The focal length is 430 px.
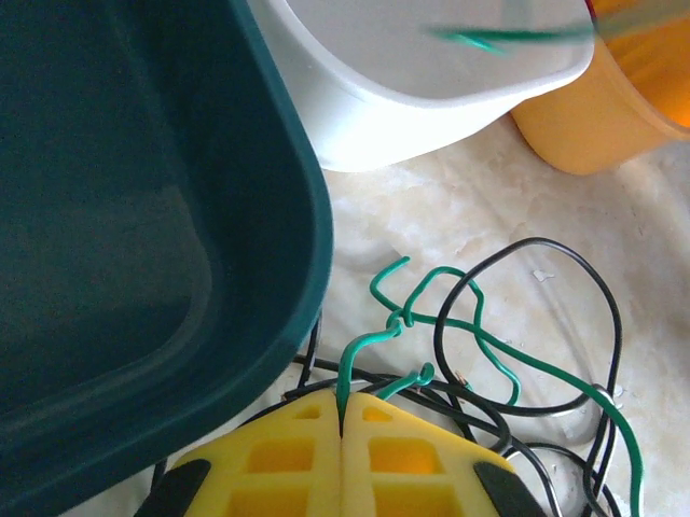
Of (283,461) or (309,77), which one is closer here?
(283,461)

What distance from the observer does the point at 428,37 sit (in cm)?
24.4

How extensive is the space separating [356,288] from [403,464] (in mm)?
105

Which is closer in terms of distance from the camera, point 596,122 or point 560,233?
point 596,122

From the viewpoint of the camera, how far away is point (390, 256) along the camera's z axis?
0.619 ft

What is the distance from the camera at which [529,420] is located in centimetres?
19.1

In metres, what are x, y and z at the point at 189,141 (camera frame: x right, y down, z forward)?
(-0.051, -0.041, 0.145)

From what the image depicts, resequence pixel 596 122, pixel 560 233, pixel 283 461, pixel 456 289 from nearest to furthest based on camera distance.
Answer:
pixel 283 461 → pixel 456 289 → pixel 596 122 → pixel 560 233

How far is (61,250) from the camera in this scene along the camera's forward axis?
0.431 feet

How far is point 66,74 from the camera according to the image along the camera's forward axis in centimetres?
14.9

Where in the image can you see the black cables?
(598, 279)

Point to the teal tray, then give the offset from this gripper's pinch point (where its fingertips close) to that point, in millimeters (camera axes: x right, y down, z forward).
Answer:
(129, 215), offset (-71, -50, 49)

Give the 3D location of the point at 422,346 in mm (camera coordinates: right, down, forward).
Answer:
(36, 36, 180)

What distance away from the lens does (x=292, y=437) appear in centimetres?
7.2

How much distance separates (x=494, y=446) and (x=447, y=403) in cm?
2.6

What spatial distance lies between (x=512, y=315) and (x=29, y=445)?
19.5 centimetres

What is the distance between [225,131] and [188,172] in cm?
3.1

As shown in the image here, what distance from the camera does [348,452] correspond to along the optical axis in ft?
0.219

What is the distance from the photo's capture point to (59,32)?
0.502 feet
